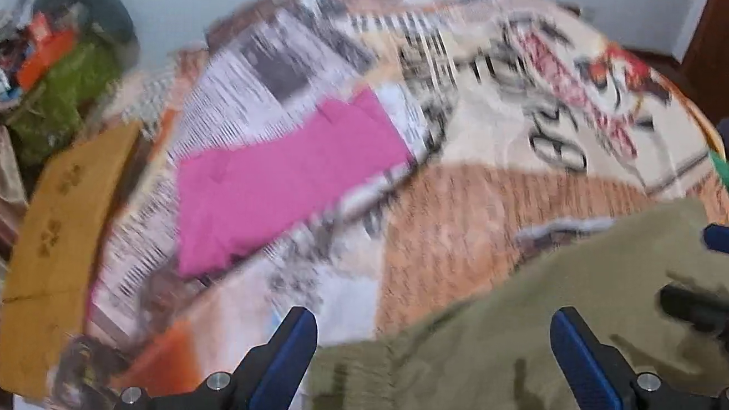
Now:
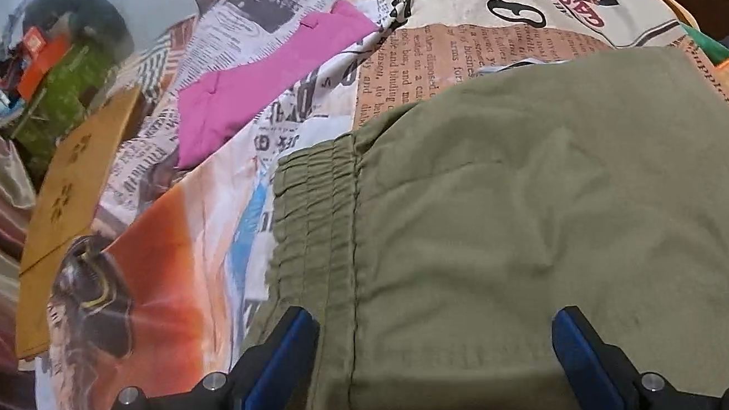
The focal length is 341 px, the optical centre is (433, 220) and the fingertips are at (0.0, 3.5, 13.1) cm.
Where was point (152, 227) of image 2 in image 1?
[158, 371]
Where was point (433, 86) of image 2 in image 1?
[466, 252]
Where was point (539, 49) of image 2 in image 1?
[576, 203]
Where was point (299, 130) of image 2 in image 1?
[317, 277]
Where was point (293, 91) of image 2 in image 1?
[312, 228]
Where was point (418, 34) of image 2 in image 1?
[453, 175]
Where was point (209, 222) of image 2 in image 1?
[219, 361]
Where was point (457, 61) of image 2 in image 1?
[494, 221]
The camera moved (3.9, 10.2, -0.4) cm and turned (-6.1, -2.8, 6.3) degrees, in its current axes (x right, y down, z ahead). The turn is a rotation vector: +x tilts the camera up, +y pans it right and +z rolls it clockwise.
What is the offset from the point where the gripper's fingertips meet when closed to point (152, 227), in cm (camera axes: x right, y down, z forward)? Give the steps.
Same point in image 1: (158, 371)
Lens distortion: too large to triangulate
Estimated depth: about 19.9 cm
Right of the camera: about -21.9 cm
Down from the camera: about 0.6 cm
From the fingertips = (right, down, depth) - fingertips = (-21.9, 0.6, 19.9) - (0.0, 3.5, 13.1) = (-21.9, -2.9, 6.8) cm
Would closing now pinch that exact spot? no
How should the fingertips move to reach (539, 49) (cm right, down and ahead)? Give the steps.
Same point in image 1: (576, 203)
Lens distortion: too large to triangulate
Estimated depth: about 28.3 cm
Right of the camera: about 10.0 cm
Down from the camera: about -16.2 cm
From the fingertips = (right, down, depth) - fingertips = (10.0, -16.2, 28.3) - (0.0, 3.5, 13.1) = (10.0, -19.7, 15.2) cm
Would closing now pinch that exact spot? no
